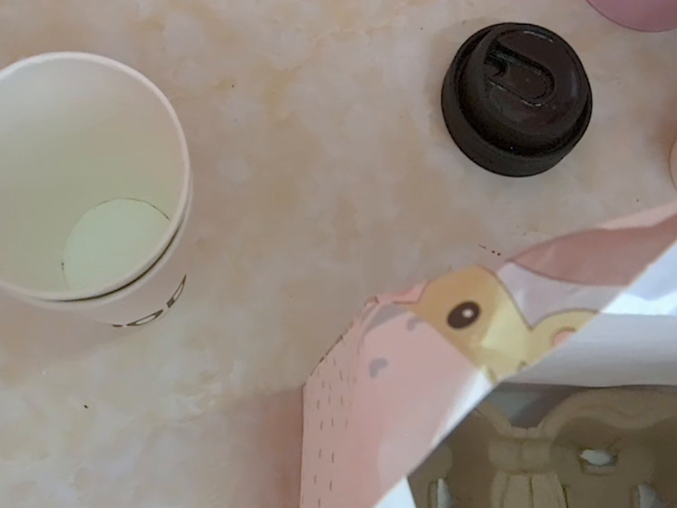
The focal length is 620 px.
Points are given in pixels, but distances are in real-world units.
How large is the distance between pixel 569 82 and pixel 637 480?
214mm

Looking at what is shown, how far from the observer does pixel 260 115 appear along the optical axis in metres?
0.38

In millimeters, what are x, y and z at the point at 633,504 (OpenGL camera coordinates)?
(156, -126, -329)

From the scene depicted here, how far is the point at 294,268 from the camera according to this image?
13.95 inches

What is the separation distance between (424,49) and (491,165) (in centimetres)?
8.4

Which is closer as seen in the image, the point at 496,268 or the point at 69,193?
the point at 496,268

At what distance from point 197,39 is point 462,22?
16.9cm

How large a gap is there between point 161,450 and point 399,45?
0.880 ft

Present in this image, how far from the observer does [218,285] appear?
0.35 meters

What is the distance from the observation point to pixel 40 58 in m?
0.23

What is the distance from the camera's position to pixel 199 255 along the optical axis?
350 mm

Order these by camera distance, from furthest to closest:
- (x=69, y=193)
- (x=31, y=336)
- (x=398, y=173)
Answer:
(x=398, y=173) → (x=31, y=336) → (x=69, y=193)

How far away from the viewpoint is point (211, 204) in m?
0.36

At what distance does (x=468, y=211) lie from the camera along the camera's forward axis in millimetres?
378

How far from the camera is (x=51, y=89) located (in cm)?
24.3

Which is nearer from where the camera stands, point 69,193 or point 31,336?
point 69,193

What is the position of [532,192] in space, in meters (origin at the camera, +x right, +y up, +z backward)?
(0.118, 0.034, -0.387)

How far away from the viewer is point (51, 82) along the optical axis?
9.49 inches

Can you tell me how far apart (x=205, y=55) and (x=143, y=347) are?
170 mm

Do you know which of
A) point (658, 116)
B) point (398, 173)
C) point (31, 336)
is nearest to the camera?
point (31, 336)

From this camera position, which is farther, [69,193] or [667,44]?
[667,44]

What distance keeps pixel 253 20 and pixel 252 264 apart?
14.7 centimetres

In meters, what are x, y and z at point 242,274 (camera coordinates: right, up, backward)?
(-0.055, -0.012, -0.349)
